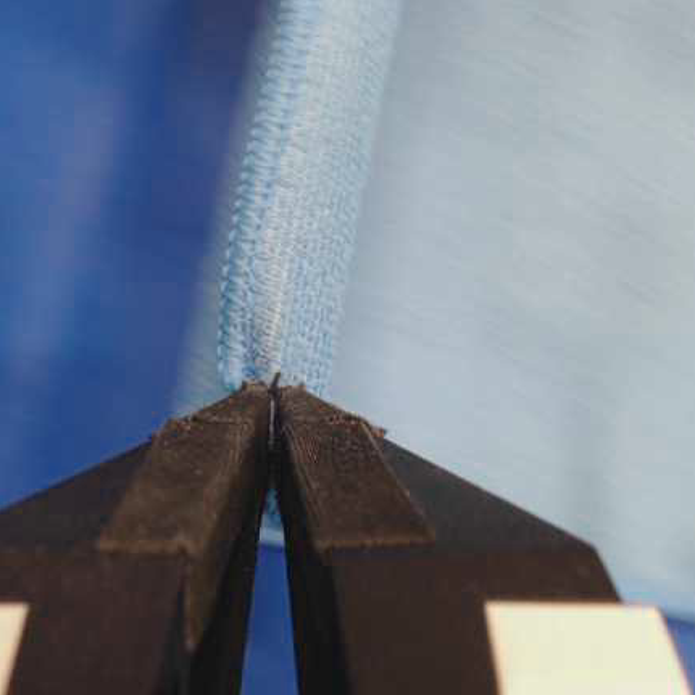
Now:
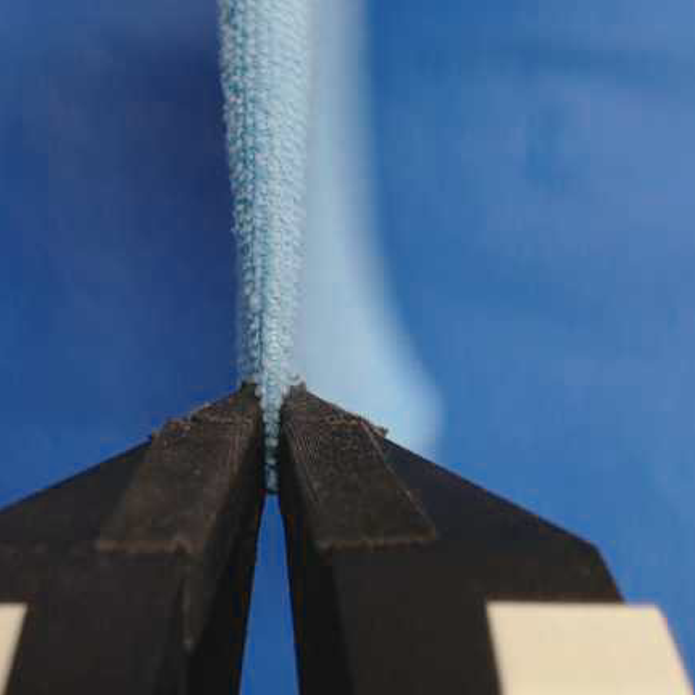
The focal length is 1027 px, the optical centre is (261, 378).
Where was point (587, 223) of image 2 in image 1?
out of view
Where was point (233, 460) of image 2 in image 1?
on the gripper
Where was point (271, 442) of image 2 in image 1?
moved
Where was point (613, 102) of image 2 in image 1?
out of view
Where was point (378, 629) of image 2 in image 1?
on the gripper
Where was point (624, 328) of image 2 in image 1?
out of view
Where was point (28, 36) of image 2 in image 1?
out of view
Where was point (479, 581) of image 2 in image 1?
on the gripper
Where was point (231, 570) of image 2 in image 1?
on the gripper
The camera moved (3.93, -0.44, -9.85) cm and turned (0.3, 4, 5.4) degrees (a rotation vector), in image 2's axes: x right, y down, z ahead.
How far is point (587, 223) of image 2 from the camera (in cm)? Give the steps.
Same point in image 1: out of view, so can't triangulate
Estimated depth ≈ 29.8 cm
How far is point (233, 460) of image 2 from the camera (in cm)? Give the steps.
Same point in image 1: it moves with the camera, so can't triangulate
Estimated depth ≈ 12.1 cm
